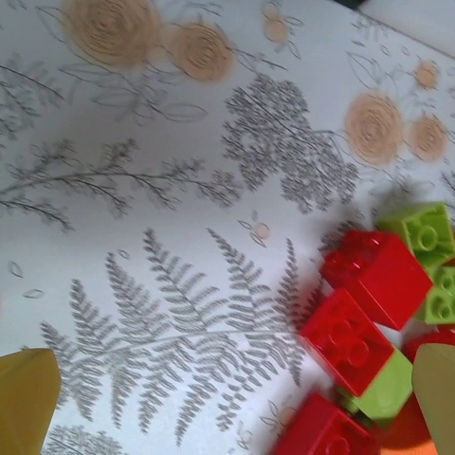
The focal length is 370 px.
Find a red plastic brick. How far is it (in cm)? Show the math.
Pixel: (372, 264)
Endpoints: (356, 301), (404, 245)
Size in pixels = √((404 - 356)² + (301 - 245)²) = 74 px
Real size ≈ 3.6 cm
Depth = focal length × real size / size in pixels = 370 × 3.6 / 74 = 18.0 cm
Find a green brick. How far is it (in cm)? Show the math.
Pixel: (445, 305)
Endpoints: (442, 323), (444, 266)
Size in pixels = √((444 - 442)² + (323 - 266)²) = 57 px
Real size ≈ 3.1 cm
Depth = focal length × real size / size in pixels = 370 × 3.1 / 57 = 20.1 cm
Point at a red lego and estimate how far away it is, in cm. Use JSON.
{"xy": [321, 430], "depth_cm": 17.6}
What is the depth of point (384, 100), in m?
0.213
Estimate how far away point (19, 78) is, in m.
0.147
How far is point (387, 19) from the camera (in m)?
0.188
